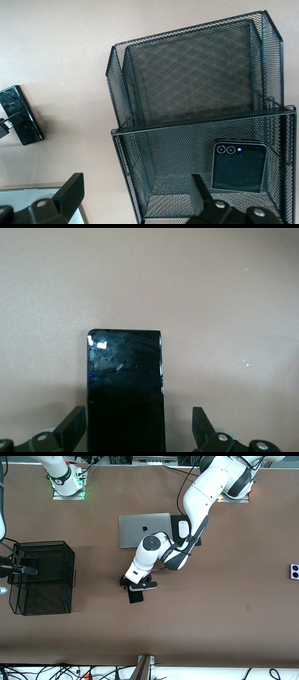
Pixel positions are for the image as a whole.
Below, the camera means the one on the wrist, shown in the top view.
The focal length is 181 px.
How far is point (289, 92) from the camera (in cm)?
35.1
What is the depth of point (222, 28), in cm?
33.9
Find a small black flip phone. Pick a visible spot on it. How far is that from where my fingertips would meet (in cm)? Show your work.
Where the fingertips would meet: pixel (138, 178), depth ≈ 16.4 cm
Small black flip phone: pixel (239, 166), depth ≈ 26.3 cm
Ahead = object depth - fingertip depth = 26.3 - 16.4 = 9.9 cm
Right of the fingertips ≈ 14.0 cm
Down from the fingertips ≈ 1.9 cm
Distance = √(ahead² + right² + down²) = √(9.9² + 14.0² + 1.9²) = 17.3 cm
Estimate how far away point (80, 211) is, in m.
0.543
